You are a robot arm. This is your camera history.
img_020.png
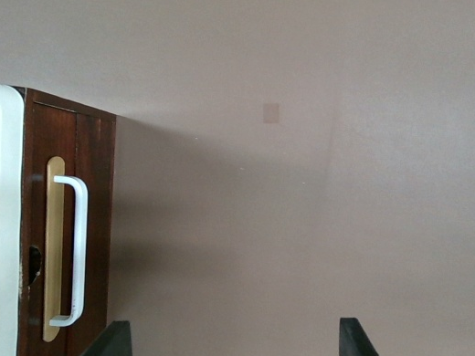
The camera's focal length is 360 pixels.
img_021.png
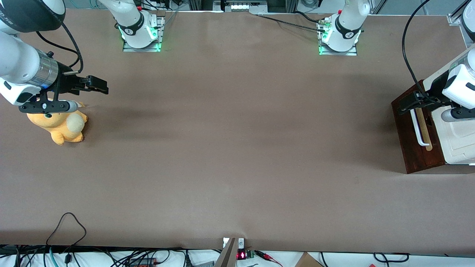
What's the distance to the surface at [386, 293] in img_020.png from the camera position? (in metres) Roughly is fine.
Around 0.54 metres
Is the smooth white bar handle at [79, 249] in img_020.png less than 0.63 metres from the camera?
Yep
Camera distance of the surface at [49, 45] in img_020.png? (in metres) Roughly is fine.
Around 0.54 metres
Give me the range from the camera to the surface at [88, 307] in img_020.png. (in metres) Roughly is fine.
Around 0.50 metres
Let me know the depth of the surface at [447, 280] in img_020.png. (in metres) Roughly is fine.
Around 0.53 metres
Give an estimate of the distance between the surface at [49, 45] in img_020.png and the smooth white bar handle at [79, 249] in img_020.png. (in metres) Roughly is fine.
Around 0.33 metres
